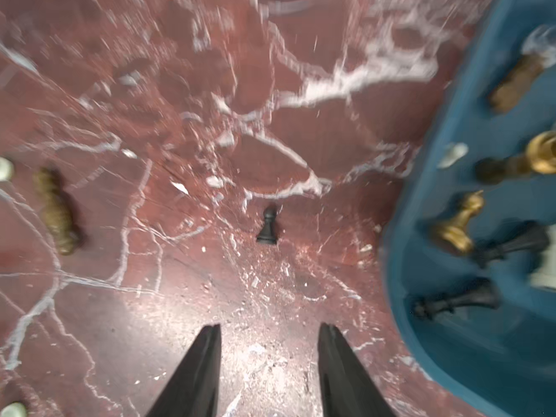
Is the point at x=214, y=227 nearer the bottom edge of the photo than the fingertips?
No.
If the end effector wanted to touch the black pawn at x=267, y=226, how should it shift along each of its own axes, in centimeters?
0.1 cm left; 3.0 cm down; 10.2 cm forward.
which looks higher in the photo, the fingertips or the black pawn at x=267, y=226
The black pawn at x=267, y=226.
